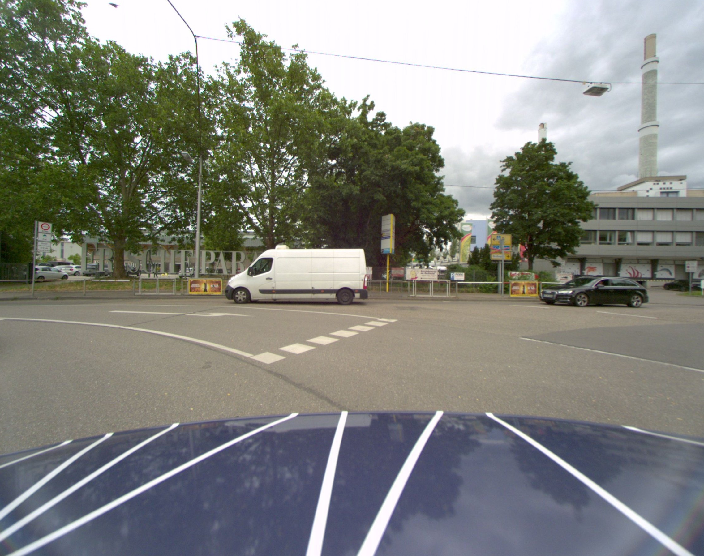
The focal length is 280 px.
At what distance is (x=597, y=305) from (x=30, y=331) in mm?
19971

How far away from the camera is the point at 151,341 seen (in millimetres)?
6008

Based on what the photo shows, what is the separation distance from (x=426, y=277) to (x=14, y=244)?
38.8m

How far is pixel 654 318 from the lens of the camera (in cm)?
1045

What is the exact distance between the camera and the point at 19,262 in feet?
91.1

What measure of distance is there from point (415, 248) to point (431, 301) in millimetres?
6078

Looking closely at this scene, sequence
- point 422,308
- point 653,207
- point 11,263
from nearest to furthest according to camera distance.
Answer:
point 422,308 → point 11,263 → point 653,207

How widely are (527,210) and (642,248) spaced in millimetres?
33145

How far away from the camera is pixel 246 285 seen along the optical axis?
11565 mm

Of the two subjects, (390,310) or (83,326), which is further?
(390,310)

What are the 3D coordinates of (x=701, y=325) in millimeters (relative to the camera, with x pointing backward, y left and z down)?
(-9390, -11202, 1521)

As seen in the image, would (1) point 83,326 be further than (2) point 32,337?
Yes

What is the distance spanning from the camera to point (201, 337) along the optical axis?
6.44 metres

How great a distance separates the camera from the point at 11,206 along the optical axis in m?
16.2

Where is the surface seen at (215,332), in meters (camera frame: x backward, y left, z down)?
(-6.94, 3.41, 1.36)

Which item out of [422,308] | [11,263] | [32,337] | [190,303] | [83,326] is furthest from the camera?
[11,263]

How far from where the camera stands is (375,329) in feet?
25.1

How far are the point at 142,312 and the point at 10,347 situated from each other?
433 cm

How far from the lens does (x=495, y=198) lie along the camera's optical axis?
21812mm

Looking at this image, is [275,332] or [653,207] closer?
[275,332]

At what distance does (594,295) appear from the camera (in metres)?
13.1

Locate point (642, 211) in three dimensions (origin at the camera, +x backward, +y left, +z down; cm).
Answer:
(-3966, -4001, -918)

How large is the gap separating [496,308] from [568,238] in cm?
1566
